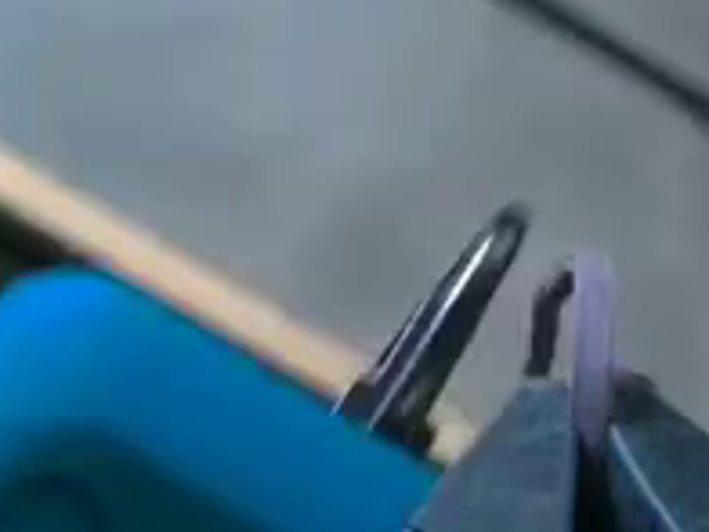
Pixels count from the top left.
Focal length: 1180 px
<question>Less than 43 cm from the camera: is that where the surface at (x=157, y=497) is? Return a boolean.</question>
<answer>True</answer>
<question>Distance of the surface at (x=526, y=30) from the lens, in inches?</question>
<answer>69.1 in.</answer>
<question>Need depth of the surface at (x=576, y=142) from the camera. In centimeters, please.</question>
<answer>166.3 cm.</answer>
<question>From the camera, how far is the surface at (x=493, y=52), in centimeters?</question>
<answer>170.5 cm.</answer>
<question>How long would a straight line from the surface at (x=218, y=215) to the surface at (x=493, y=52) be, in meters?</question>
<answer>0.533 m.</answer>
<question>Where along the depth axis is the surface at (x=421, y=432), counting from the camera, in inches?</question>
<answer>11.1 in.</answer>
